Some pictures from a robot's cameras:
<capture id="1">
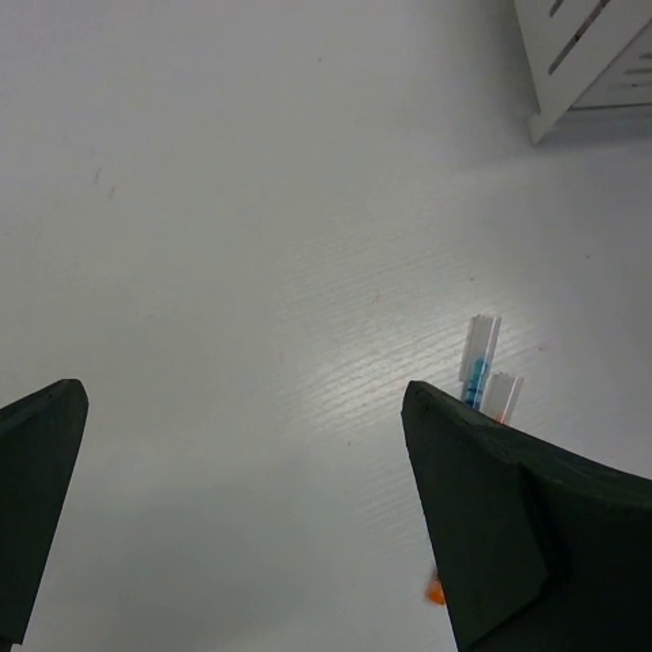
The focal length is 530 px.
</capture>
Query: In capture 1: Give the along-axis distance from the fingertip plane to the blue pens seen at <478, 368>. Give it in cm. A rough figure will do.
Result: 11
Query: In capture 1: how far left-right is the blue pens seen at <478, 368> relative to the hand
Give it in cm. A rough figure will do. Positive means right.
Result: +14
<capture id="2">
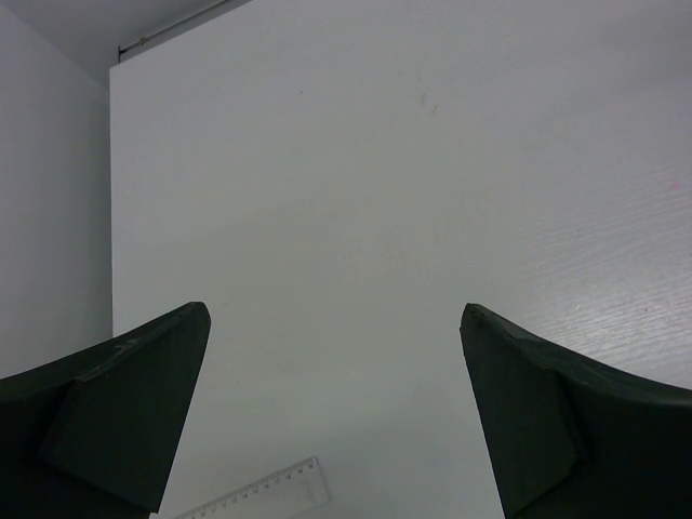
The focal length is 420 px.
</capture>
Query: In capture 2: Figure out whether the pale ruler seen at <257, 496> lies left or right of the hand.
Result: left
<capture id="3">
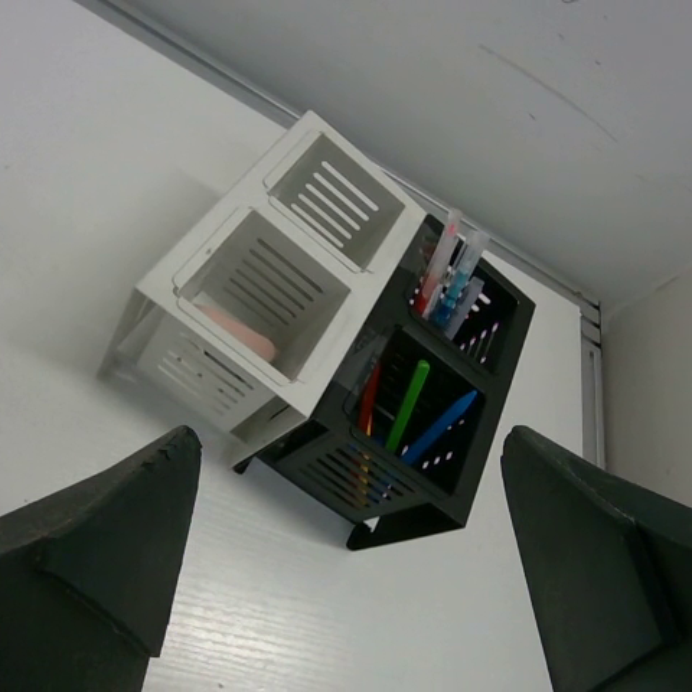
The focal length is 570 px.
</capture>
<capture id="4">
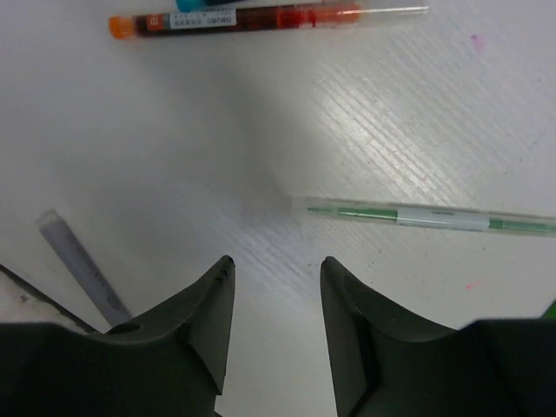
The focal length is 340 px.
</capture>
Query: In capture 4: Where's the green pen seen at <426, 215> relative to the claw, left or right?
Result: right
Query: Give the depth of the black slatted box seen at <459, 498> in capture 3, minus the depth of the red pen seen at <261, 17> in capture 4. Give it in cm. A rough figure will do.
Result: 18
